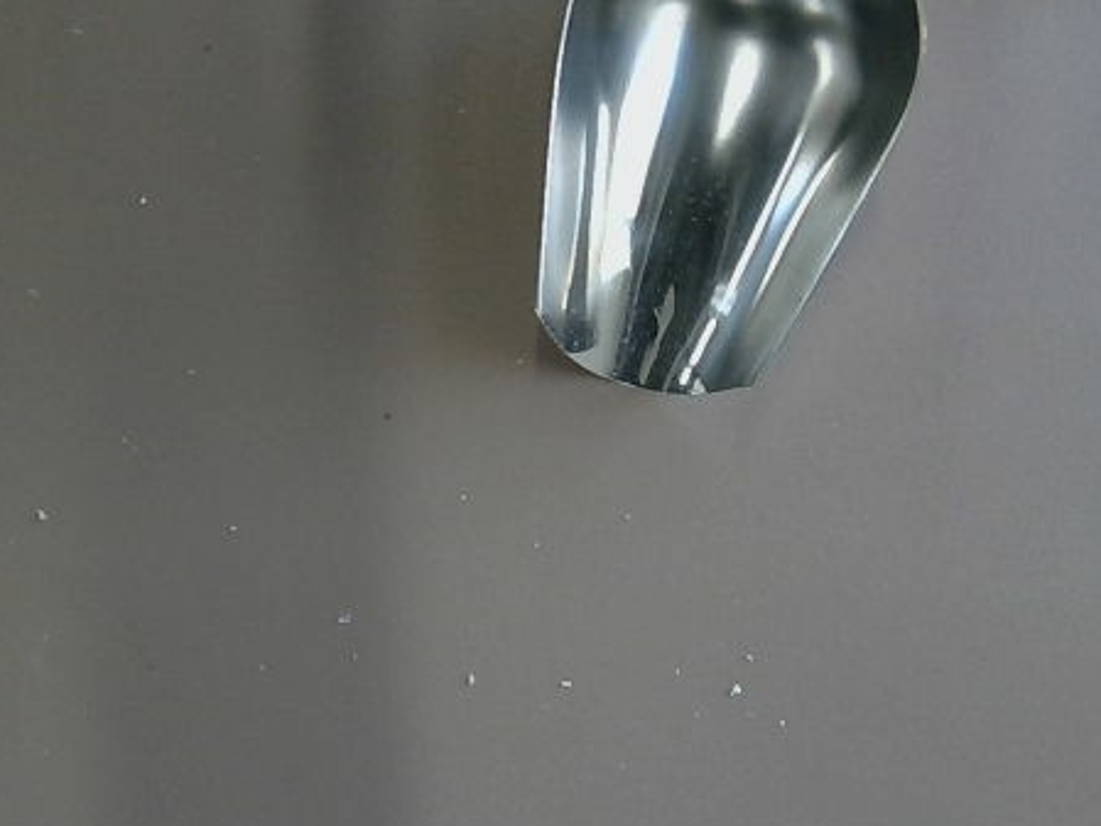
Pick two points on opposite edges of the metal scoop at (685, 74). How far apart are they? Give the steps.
Actual size: about 9.4 cm
Edge pixels: (559, 57), (904, 106)
Apparent size = sqrt((904 - 559)^2 + (106 - 57)^2) = 348 px
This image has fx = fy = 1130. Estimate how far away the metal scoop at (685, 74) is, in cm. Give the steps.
Depth = focal length * actual size / apparent size = 1130 * 9.4 / 348 = 30.5 cm
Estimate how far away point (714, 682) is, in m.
0.344
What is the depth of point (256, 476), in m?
0.339
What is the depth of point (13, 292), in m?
0.337
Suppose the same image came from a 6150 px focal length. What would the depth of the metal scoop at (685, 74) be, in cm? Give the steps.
Depth = focal length * actual size / apparent size = 6150 * 9.4 / 348 = 166.1 cm
